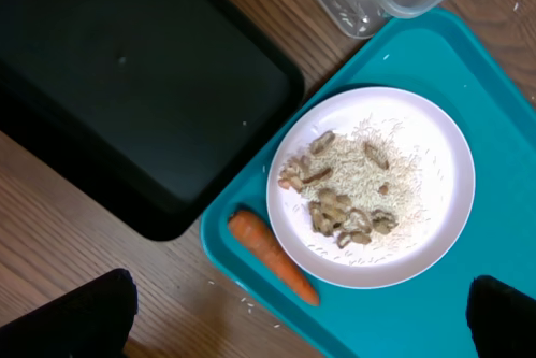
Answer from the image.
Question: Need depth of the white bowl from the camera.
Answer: About 12.4 inches.

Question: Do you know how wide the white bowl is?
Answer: About 7.3 inches.

